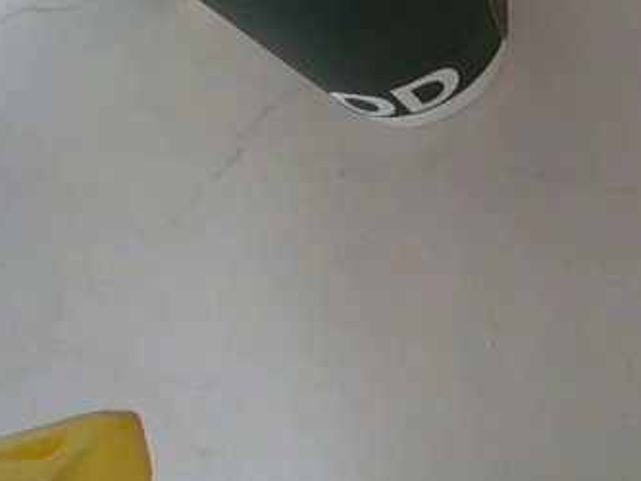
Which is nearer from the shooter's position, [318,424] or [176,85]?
[318,424]

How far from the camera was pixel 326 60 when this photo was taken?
0.192 m

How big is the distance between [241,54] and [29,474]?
219mm

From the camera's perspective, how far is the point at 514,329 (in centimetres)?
20.2

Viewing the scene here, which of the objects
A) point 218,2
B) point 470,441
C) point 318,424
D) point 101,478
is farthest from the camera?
point 318,424

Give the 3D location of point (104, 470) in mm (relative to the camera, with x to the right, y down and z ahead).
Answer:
(-23, 25, 89)

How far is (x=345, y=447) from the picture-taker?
216mm

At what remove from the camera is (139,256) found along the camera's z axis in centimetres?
27.2

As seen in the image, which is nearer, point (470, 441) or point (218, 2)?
point (218, 2)

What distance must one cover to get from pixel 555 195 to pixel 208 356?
0.118 metres

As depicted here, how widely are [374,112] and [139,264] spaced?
0.101 metres

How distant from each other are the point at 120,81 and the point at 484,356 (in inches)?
7.26

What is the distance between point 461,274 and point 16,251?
0.177 meters

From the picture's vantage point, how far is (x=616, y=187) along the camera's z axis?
0.199 meters

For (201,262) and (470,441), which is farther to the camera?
(201,262)

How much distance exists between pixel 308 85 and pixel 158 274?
82 millimetres

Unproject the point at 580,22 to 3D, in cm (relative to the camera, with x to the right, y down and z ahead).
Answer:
(7.9, -6.7, 21.9)

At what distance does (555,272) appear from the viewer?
0.661ft

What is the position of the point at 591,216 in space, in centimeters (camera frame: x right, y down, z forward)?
(7.4, -0.6, 20.1)

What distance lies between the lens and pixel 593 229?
0.654 feet

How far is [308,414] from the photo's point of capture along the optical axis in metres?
0.224

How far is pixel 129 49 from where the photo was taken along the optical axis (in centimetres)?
30.9

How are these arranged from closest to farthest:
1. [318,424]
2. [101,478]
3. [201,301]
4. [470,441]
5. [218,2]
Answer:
1. [101,478]
2. [218,2]
3. [470,441]
4. [318,424]
5. [201,301]
